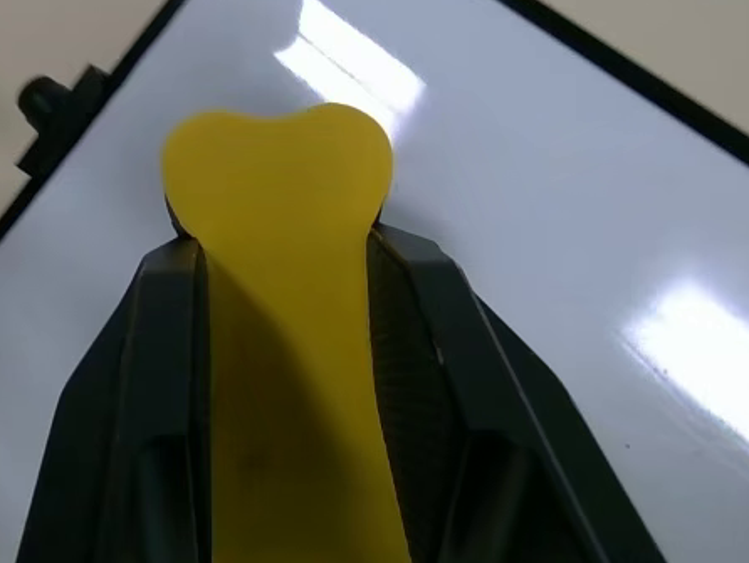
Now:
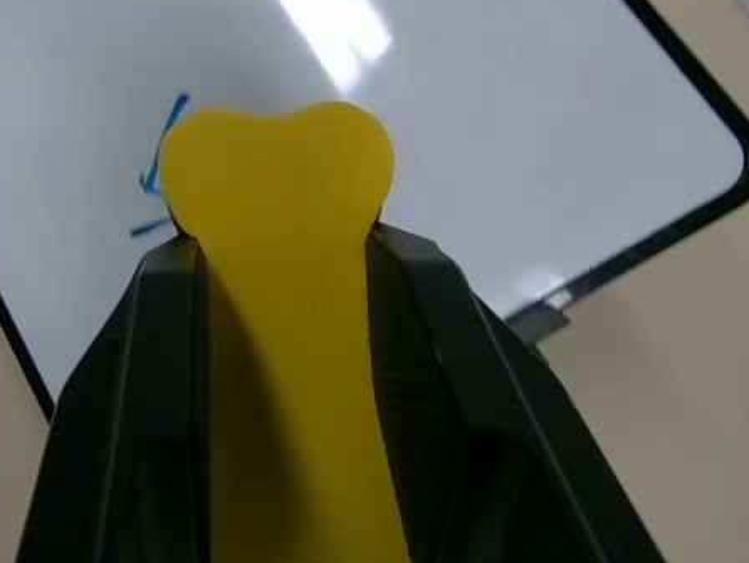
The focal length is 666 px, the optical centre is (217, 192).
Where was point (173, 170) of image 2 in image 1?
moved
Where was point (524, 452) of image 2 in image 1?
on the gripper
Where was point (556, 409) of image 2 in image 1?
on the gripper
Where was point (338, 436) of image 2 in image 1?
moved
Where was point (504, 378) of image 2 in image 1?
on the gripper
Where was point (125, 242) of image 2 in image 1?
out of view
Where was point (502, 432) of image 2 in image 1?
on the gripper
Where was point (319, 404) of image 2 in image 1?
moved
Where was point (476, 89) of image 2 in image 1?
out of view
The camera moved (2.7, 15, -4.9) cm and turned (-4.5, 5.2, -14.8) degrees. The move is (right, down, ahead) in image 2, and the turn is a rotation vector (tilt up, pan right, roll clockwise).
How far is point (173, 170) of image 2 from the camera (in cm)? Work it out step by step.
In image 1: it moved, so can't triangulate
Estimated depth ≈ 9.8 cm
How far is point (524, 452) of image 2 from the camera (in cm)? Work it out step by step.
In image 1: it moves with the camera, so can't triangulate
Estimated depth ≈ 6.0 cm
